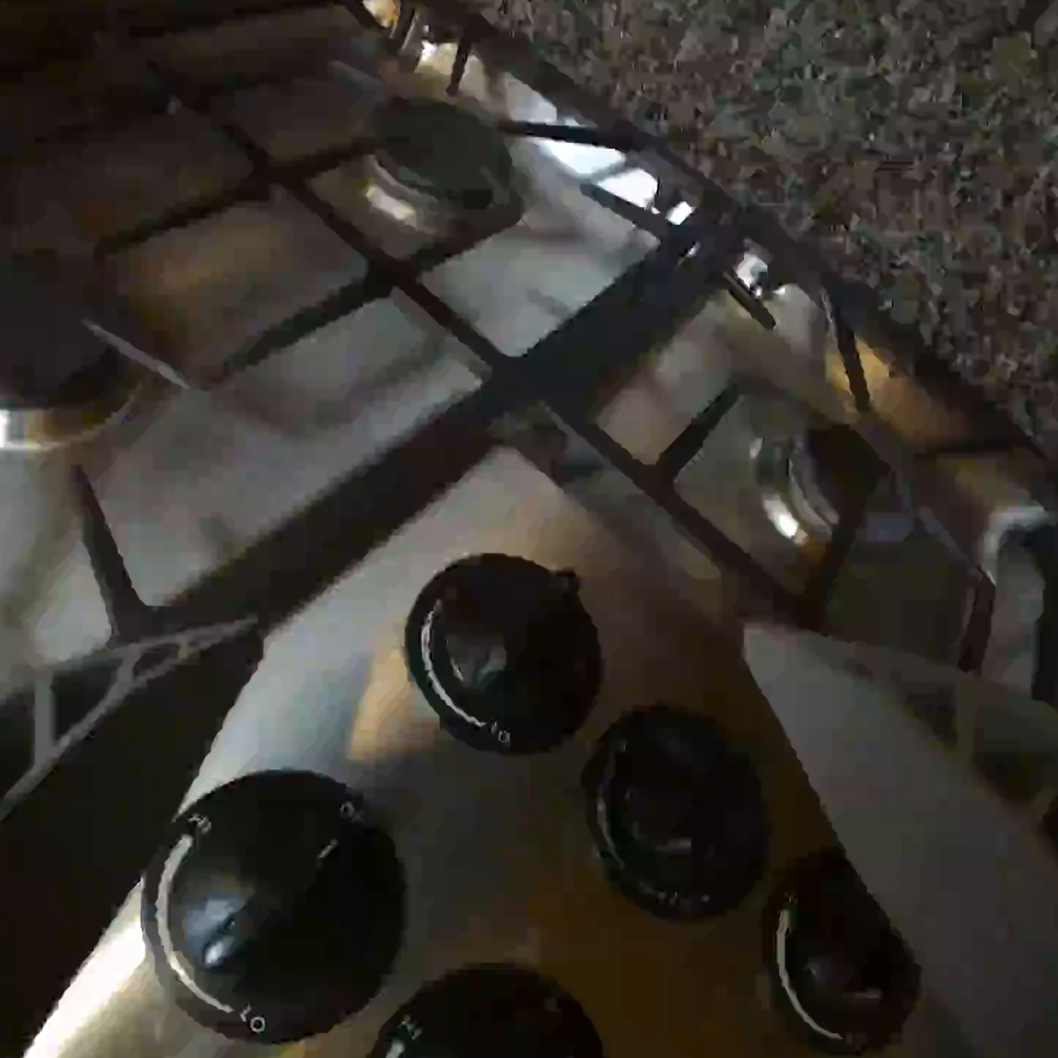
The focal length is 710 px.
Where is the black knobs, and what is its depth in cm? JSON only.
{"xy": [279, 901], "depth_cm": 17.1}
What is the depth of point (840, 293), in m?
0.409
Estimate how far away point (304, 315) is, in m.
0.268
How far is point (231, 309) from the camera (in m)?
0.267
